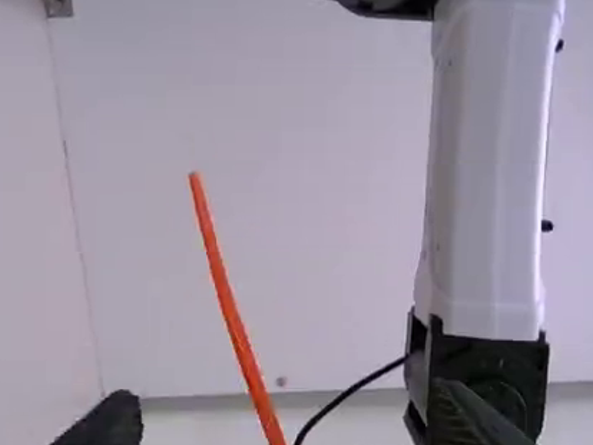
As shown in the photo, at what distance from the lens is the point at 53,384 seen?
2.507 ft

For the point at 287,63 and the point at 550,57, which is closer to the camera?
the point at 550,57

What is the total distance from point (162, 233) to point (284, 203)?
19.4 cm

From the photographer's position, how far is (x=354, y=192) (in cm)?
85.2

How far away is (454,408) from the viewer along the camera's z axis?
3.44 inches

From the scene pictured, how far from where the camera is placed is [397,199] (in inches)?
33.69

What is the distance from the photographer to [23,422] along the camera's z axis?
26.70 inches

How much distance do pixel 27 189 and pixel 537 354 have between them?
0.65m

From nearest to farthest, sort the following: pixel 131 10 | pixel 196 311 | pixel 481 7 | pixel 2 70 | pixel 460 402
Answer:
pixel 460 402 → pixel 481 7 → pixel 2 70 → pixel 131 10 → pixel 196 311

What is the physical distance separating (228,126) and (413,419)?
0.58 metres

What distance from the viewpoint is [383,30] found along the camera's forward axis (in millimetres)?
793

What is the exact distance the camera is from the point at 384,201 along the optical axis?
856mm

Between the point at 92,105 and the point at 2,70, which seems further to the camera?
the point at 92,105

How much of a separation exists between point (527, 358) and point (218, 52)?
0.65m

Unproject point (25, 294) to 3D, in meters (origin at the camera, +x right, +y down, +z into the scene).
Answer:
(-0.339, 0.089, 0.694)

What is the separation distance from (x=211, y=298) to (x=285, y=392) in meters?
0.21

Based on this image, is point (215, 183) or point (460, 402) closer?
point (460, 402)

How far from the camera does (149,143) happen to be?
0.83 metres

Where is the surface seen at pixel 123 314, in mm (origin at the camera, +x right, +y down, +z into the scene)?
(-278, 147, 901)

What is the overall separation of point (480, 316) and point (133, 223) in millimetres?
678

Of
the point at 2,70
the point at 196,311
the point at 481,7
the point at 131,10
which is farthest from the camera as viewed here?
the point at 196,311

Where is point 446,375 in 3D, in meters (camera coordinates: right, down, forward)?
(0.072, 0.074, 0.274)

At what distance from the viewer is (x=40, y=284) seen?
0.73 meters
